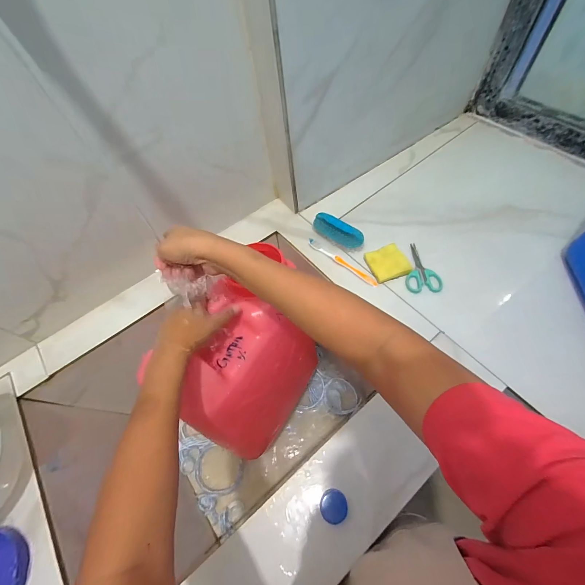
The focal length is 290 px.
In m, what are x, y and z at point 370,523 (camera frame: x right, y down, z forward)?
(0.108, 0.320, 0.392)

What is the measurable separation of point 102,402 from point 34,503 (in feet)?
0.831

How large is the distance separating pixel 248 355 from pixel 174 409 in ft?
0.540

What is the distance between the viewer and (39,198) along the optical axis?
449mm

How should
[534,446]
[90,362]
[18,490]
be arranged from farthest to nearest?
[90,362]
[18,490]
[534,446]

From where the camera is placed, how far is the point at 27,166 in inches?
16.56

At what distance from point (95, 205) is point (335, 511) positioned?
58.3 centimetres

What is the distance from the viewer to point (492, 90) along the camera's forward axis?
73.6 cm

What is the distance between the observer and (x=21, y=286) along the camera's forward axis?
50.5 centimetres

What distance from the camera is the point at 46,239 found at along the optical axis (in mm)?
484

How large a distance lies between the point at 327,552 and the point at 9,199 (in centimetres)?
66.7

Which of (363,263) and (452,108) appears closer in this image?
(363,263)

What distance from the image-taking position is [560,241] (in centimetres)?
54.8

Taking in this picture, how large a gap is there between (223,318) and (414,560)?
357 millimetres

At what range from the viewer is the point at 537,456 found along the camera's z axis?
156 millimetres

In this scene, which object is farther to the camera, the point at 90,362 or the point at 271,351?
the point at 90,362

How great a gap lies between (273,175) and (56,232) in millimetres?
422

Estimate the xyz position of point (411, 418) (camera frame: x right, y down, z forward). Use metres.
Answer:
(0.099, 0.104, 0.233)

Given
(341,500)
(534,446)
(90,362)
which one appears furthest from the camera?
(90,362)

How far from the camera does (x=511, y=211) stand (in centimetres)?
60.1

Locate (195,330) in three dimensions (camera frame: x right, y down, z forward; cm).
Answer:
(-13.7, 5.4, 41.4)

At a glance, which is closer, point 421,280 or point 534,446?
point 534,446

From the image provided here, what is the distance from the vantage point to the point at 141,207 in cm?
50.7
